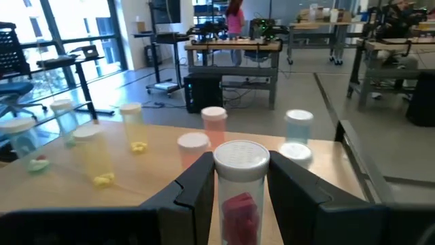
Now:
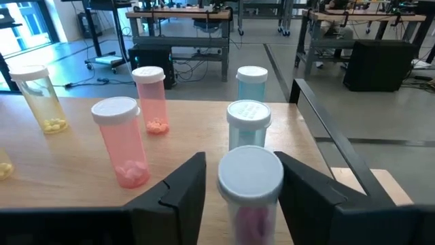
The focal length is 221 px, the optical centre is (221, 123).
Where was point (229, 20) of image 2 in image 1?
[278, 51]
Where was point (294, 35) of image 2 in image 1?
[347, 64]
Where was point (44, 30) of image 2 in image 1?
[117, 59]
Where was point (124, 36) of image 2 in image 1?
[181, 65]
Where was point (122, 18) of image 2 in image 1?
[181, 49]
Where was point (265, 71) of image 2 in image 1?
[310, 115]
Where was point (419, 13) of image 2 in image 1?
out of view
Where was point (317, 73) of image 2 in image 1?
[374, 105]
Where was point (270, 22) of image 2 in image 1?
[321, 51]
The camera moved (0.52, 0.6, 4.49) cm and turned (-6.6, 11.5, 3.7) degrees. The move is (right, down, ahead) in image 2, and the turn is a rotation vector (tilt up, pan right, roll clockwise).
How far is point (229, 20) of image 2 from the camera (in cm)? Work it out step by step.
Match in image 1: (278, 51)
Lens distortion: small
Without the rotation = (278, 51) rotated by (6.6, -11.5, -3.7) degrees = (228, 22)
Shift in y = 22 - 20 = 2 px, too small to triangulate
Depth by eye ≈ 283.9 cm
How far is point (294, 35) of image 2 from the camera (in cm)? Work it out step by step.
Match in image 1: (347, 64)
Lens distortion: small
Without the rotation = (347, 64) rotated by (6.6, -11.5, -3.7) degrees = (293, 36)
Shift in x = 293 - 294 = -1 px, too small to triangulate
Depth by eye ≈ 501.3 cm
